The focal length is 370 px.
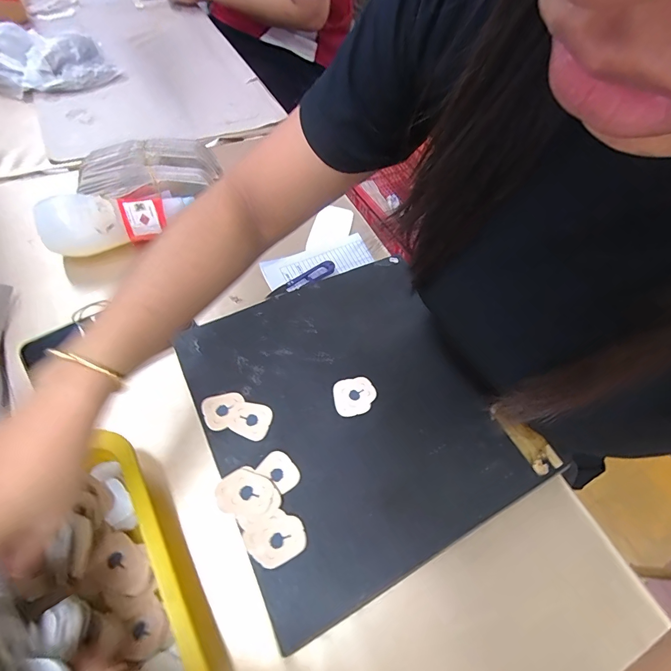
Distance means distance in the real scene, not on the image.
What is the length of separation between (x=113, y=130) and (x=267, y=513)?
63.7cm

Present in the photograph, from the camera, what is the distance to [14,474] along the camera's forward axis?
0.21 metres

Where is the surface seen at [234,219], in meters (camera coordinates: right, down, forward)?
(-0.084, -0.096, 0.310)

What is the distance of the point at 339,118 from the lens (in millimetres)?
259

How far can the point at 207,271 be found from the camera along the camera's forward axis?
0.985 ft

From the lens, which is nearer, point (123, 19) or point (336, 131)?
point (336, 131)

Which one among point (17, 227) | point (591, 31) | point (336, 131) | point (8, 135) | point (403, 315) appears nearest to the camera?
point (591, 31)

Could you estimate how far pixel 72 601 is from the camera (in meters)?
0.24

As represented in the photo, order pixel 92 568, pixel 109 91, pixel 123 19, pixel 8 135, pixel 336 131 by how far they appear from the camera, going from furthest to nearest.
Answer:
1. pixel 123 19
2. pixel 109 91
3. pixel 8 135
4. pixel 92 568
5. pixel 336 131

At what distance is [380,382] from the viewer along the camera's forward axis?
387mm

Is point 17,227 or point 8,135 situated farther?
point 8,135

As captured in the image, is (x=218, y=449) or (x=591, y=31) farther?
(x=218, y=449)

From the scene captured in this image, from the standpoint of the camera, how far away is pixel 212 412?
13.96 inches

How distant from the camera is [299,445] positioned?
1.134 feet

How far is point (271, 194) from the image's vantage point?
1.036ft

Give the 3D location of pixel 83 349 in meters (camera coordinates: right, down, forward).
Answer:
(-0.161, 0.009, 0.240)

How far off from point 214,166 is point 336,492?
50.3cm

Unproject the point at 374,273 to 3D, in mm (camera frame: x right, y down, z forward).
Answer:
(50, -79, 477)

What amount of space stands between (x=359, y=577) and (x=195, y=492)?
0.17 meters

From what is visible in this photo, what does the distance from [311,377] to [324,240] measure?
225 millimetres

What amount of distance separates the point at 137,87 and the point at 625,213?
816 mm

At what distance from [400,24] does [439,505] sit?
0.35 meters

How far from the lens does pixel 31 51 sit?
62.7cm
